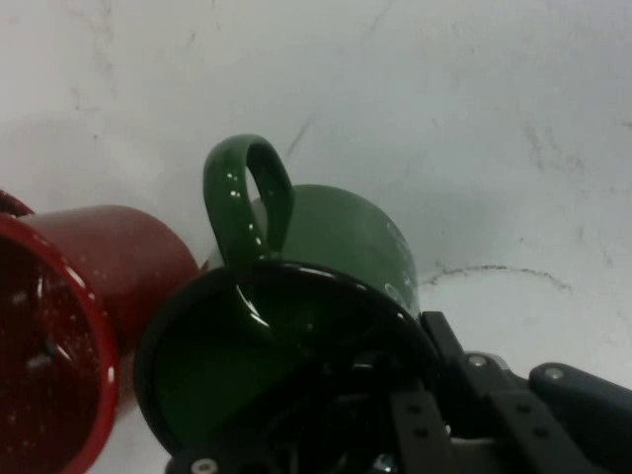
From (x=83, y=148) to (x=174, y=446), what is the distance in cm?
16.8

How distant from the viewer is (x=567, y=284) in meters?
0.247

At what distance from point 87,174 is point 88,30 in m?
0.065

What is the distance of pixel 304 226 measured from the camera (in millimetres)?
157

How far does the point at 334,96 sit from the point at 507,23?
2.89 inches

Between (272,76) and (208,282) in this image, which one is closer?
(208,282)

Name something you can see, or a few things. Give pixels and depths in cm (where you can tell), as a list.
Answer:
- red mug (103, 262): 21.6 cm
- green mug (336, 231)

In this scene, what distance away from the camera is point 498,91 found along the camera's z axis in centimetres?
24.0

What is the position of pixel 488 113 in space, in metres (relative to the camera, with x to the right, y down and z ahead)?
(0.069, -0.050, 0.242)

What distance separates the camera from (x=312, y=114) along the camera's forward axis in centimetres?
25.7

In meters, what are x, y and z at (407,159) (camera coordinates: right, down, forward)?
(0.038, -0.032, 0.252)

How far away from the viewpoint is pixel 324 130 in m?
0.257

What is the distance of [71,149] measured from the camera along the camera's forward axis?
0.282 m

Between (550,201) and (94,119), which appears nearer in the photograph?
(550,201)

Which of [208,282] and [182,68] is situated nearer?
[208,282]

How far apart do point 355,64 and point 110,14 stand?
0.368ft

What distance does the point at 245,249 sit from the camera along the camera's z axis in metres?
0.134

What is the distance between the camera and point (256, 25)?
0.837 ft
